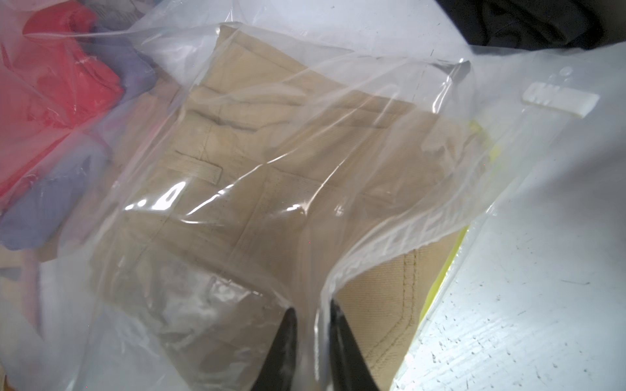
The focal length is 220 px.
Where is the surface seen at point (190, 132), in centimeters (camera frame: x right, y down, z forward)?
(-9.9, -4.4, 17.8)

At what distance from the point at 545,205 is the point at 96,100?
43.0 cm

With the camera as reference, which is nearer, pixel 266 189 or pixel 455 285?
pixel 266 189

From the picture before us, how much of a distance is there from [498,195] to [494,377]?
134 mm

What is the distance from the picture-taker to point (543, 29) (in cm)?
18.8

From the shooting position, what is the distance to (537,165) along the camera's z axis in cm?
18.8

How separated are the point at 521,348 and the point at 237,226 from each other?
23.2 centimetres

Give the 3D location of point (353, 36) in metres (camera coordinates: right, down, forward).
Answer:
(0.049, -0.169, 0.258)

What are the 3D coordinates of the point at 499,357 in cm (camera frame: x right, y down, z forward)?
(14.5, 12.1, 17.0)

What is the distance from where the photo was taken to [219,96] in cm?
18.3

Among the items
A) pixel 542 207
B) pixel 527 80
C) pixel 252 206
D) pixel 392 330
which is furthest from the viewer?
pixel 527 80

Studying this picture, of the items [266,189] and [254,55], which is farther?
[254,55]

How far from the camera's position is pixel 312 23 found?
0.276 m

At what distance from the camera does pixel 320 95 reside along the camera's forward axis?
16.7 centimetres

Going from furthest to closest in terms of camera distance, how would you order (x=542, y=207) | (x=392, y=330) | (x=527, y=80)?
(x=527, y=80)
(x=542, y=207)
(x=392, y=330)

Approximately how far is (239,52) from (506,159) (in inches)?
9.76

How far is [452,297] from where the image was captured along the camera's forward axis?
184 mm

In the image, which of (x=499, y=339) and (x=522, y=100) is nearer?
(x=499, y=339)

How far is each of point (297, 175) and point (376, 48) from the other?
0.187 m

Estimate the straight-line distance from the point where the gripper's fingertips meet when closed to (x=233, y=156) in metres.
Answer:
0.122

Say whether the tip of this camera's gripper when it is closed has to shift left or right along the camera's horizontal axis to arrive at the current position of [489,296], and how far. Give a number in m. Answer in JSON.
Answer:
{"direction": "right", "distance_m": 0.145}

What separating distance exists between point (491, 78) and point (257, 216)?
0.250 meters

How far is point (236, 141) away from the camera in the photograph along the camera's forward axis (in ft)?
0.561

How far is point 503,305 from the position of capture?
17.5 centimetres

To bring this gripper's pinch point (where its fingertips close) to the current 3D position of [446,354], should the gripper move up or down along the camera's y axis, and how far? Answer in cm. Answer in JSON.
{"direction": "down", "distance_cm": 7.4}

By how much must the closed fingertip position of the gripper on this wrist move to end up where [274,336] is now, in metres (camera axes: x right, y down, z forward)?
(-0.025, 0.041, 0.053)

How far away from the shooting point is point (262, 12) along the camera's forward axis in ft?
0.981
